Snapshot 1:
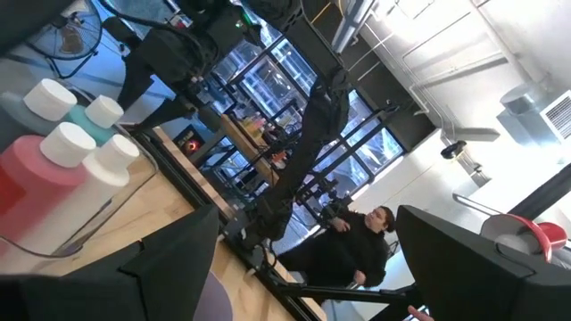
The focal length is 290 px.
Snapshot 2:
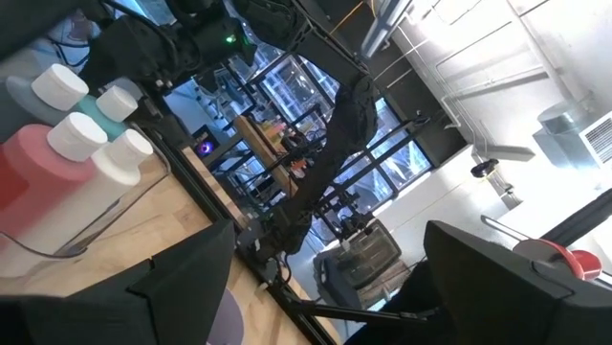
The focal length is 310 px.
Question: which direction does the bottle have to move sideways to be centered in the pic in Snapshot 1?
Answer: right

